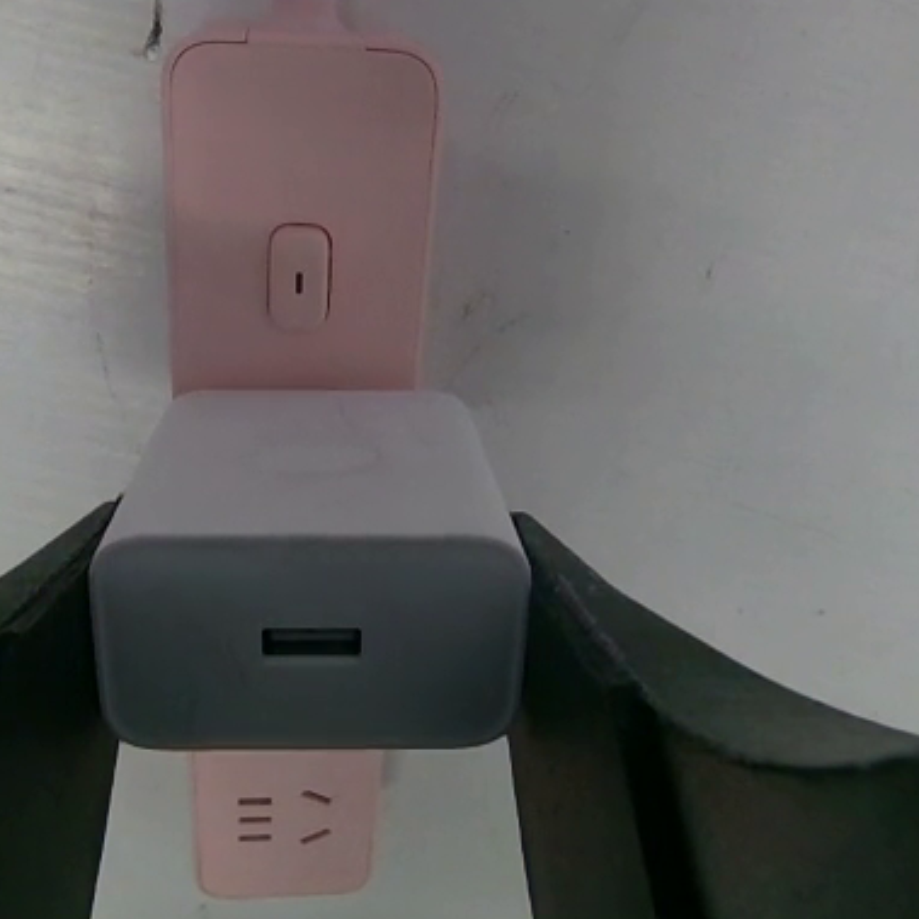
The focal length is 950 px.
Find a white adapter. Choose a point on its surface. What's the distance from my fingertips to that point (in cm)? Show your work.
Where the fingertips would meet: pixel (325, 529), depth ≈ 14.9 cm
White adapter: pixel (309, 568), depth ≈ 11.3 cm
Forward = object depth - fingertip depth = 11.3 - 14.9 = -3.6 cm
Right of the fingertips ≈ 0.0 cm
Down from the fingertips ≈ 0.0 cm
Distance = sqrt(forward^2 + right^2 + down^2) = sqrt((-3.6)^2 + 0.0^2 + 0.0^2) = 3.6 cm
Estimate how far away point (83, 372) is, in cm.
19.3
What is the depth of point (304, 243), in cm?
15.3
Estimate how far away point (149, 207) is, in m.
0.178
